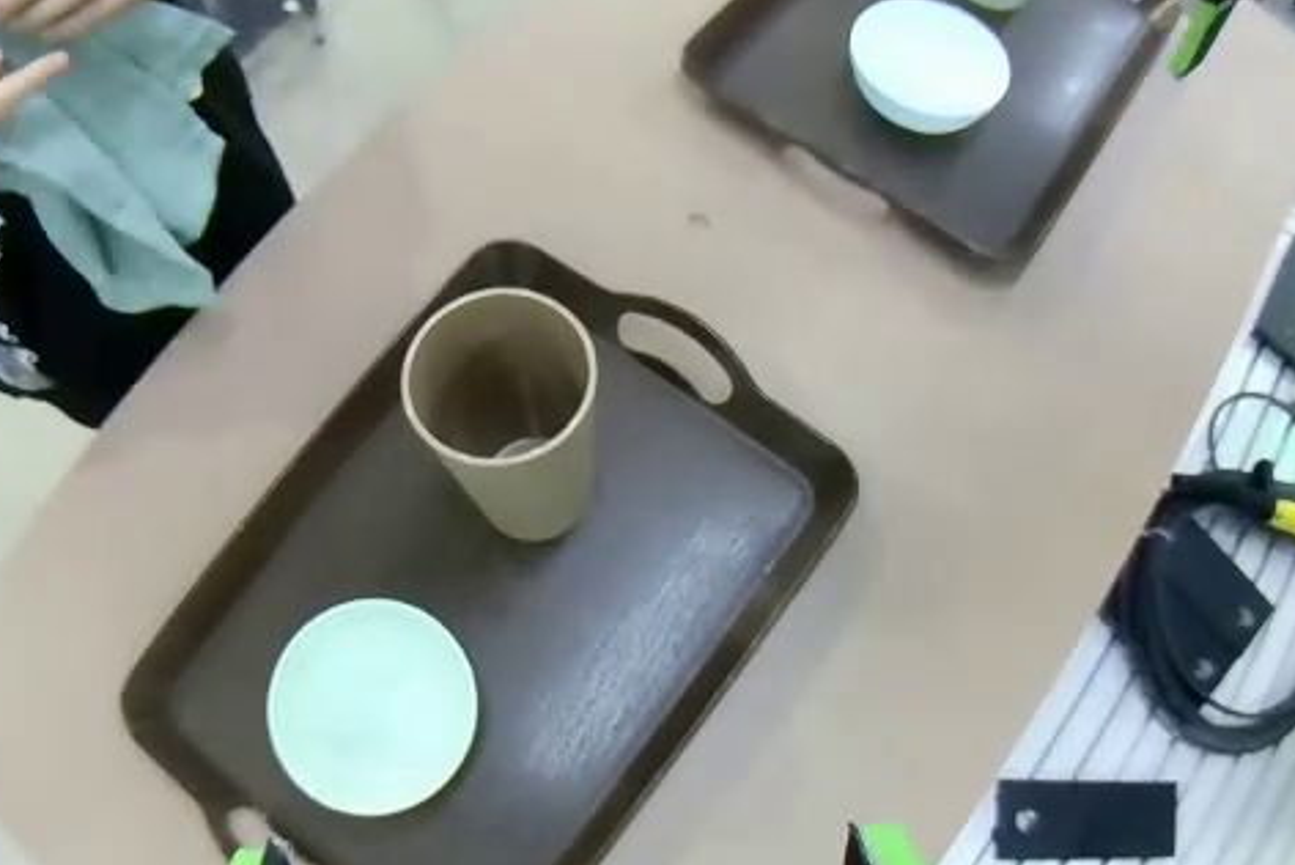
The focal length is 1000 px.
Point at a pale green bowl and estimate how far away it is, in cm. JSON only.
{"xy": [371, 707], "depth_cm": 53.1}
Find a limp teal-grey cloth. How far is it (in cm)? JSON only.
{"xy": [102, 122], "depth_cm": 48.3}
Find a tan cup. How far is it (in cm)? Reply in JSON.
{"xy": [511, 424], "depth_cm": 57.6}
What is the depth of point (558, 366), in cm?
49.8
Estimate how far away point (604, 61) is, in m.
0.677
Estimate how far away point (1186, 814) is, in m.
0.691
